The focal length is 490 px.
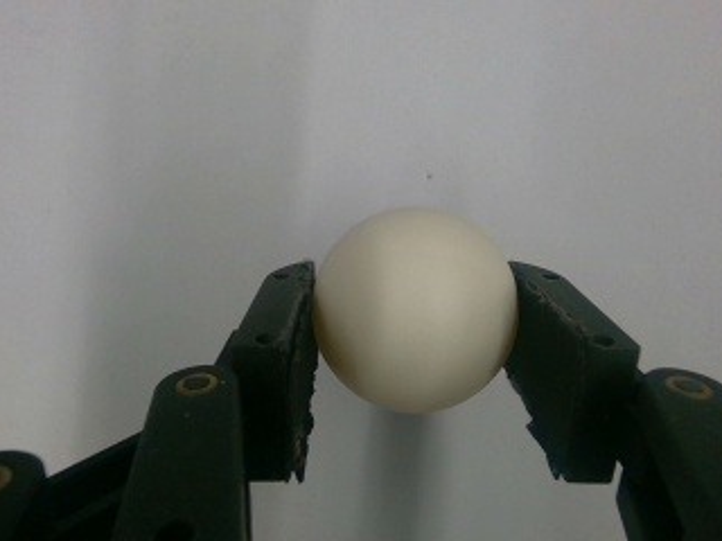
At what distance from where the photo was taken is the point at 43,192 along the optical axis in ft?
0.536

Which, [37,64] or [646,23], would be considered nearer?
[646,23]

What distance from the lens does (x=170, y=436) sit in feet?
0.177

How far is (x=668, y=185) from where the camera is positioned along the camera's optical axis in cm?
14.1

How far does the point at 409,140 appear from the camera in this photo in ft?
0.493

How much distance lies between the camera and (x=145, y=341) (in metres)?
0.158

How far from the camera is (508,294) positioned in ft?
0.261

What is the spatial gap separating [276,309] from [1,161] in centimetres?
14.6

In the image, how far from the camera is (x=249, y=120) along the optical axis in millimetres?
156

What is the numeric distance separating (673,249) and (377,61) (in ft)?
0.343

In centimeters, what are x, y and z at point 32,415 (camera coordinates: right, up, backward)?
(-10.8, -4.8, -16.1)

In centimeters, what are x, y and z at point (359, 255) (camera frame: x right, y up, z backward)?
(0.0, 0.2, -8.0)

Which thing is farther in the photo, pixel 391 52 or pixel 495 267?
pixel 391 52

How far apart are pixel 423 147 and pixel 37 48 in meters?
0.135

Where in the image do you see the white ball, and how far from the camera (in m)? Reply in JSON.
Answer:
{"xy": [414, 307], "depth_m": 0.074}

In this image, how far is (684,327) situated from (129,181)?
0.176m

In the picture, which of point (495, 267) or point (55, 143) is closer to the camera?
point (495, 267)

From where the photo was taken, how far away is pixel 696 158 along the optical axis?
0.140 m
